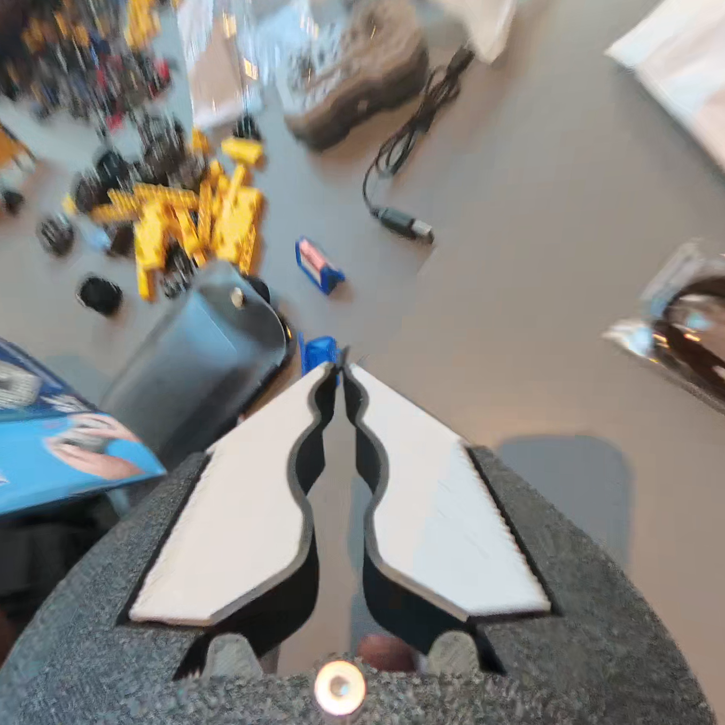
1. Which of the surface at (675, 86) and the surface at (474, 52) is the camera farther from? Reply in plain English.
The surface at (474, 52) is further away.
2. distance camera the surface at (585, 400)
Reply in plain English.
Approximately 16.5 cm.
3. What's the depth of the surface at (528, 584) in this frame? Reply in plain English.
About 6.6 cm from the camera.
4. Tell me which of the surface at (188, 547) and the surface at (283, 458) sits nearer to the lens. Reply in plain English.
The closer one is the surface at (188, 547).
